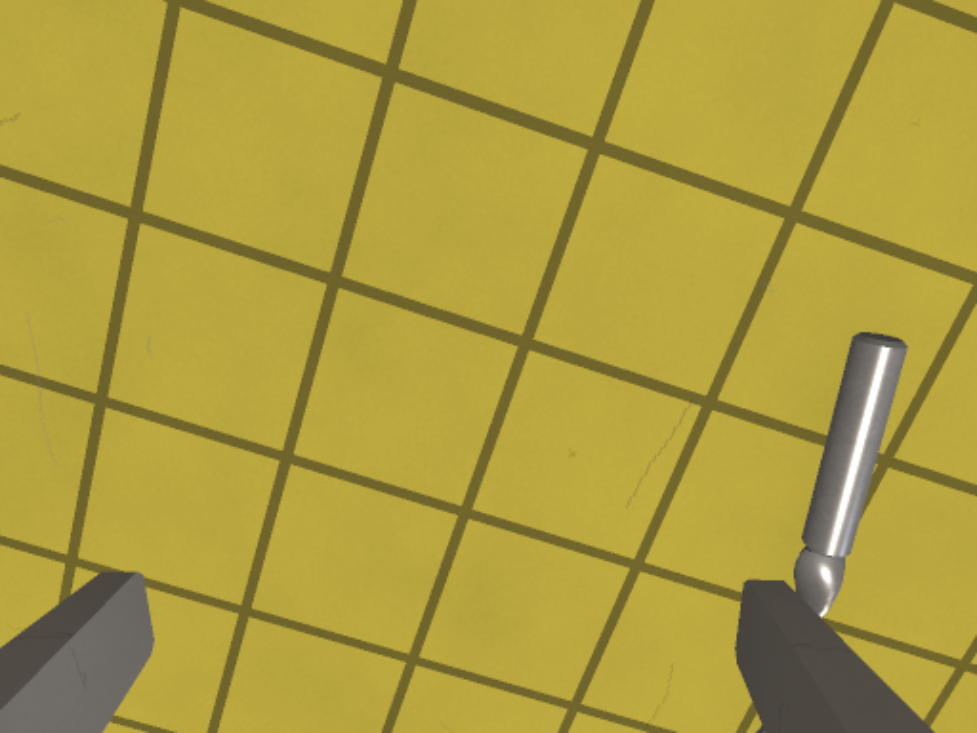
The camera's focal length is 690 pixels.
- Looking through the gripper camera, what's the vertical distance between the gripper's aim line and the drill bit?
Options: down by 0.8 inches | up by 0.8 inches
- up by 0.8 inches
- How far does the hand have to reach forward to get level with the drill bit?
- 0.6 inches
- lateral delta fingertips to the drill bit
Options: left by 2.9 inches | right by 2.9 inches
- right by 2.9 inches
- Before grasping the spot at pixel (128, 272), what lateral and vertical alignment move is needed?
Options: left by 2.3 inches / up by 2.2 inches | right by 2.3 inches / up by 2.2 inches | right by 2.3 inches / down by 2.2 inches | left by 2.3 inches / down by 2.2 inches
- left by 2.3 inches / up by 2.2 inches
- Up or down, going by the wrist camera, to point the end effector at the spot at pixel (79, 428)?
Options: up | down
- up
